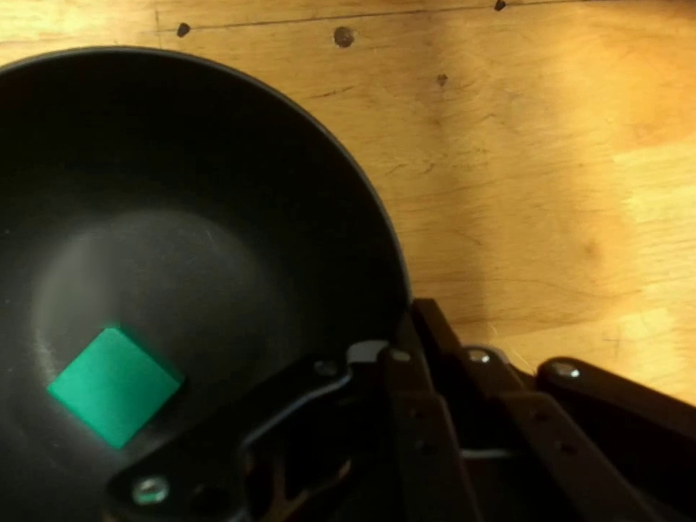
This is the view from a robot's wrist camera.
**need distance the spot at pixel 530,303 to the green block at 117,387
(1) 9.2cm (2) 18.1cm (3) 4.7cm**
2

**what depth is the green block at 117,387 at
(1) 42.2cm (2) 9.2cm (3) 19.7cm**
3

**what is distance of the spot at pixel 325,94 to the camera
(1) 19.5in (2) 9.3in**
2

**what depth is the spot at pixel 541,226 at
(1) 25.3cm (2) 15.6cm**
1

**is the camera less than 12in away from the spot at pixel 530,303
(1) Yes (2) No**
1

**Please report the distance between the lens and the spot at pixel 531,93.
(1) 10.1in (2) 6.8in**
1

